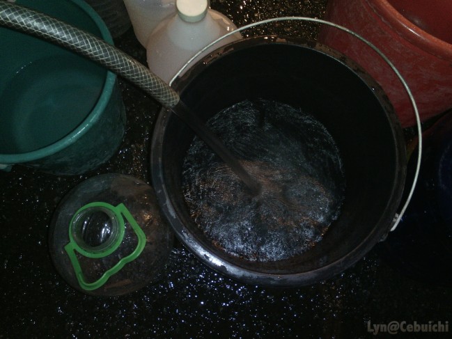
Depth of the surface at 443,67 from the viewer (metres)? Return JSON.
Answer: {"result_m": 0.709}
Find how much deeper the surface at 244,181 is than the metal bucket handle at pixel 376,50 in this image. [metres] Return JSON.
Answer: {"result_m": 0.152}
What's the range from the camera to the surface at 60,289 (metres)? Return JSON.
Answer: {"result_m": 0.881}
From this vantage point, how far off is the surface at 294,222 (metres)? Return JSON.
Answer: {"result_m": 0.843}
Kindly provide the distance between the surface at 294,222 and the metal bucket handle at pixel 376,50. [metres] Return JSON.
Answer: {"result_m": 0.275}
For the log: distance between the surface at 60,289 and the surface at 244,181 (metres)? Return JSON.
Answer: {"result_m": 0.324}
